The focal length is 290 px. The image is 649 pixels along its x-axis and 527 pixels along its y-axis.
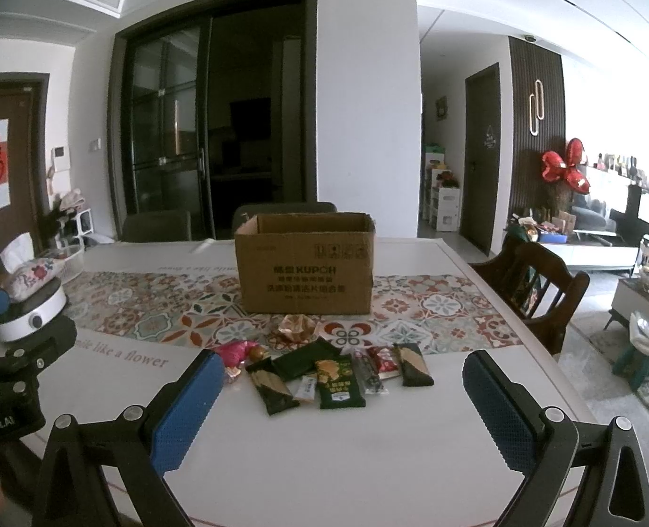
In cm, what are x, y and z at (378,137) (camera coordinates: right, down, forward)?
(29.7, -70.7, 151.0)

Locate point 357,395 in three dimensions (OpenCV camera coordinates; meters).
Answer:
(0.037, 0.154, 0.314)

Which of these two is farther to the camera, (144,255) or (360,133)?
(360,133)

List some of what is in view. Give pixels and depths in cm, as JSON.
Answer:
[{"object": "open brown cardboard box", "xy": [304, 272], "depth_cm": 47.5}, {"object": "wooden chair", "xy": [535, 289], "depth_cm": 63.7}, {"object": "white table", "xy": [339, 459], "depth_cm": 24.5}, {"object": "gold wrapper", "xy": [291, 328], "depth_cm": 42.8}]

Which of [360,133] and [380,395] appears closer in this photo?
[380,395]

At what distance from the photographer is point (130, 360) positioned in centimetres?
37.5

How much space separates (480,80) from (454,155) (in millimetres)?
1200

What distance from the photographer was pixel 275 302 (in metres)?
0.50

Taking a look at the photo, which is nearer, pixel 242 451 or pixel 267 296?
pixel 242 451

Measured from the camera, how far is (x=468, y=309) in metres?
0.50

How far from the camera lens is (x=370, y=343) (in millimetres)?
427

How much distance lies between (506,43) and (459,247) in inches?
92.18

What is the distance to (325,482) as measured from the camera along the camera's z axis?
22.0 centimetres

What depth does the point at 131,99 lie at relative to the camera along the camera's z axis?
153.6 centimetres

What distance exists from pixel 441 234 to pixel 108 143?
367.3 centimetres

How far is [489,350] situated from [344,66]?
1588mm

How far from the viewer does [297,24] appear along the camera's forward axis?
4.651ft

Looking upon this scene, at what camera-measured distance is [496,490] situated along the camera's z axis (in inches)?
7.02
